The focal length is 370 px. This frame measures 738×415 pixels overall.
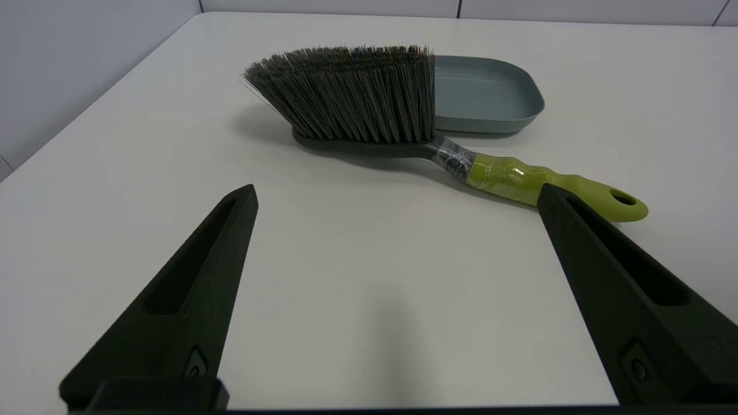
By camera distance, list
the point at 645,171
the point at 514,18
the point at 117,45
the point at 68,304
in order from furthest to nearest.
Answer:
1. the point at 514,18
2. the point at 117,45
3. the point at 645,171
4. the point at 68,304

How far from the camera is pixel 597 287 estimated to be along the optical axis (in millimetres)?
90

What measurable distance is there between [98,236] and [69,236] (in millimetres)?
19

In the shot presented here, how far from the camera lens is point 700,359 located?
6.3 centimetres

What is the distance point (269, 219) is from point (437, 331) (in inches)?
5.34

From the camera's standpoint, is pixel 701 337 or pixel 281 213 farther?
pixel 281 213

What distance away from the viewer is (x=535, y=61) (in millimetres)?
471

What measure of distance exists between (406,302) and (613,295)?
136 mm

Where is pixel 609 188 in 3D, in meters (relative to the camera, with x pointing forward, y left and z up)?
(0.247, -0.157, 0.016)

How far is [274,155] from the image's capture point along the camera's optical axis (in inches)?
12.35

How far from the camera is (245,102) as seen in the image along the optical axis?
383mm

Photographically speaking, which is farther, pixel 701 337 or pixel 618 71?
pixel 618 71

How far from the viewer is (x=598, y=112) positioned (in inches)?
14.90

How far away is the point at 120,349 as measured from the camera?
0.213ft

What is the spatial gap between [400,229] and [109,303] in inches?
6.99

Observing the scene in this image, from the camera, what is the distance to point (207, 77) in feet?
1.394

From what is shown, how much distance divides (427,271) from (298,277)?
0.078m

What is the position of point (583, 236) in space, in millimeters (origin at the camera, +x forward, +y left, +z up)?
(96, -54, -6)

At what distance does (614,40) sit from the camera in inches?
21.16

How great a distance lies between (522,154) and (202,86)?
1.121 feet

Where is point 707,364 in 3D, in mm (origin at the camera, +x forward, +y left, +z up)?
(62, -56, -26)

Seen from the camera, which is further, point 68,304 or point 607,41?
point 607,41

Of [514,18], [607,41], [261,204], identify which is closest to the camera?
[261,204]
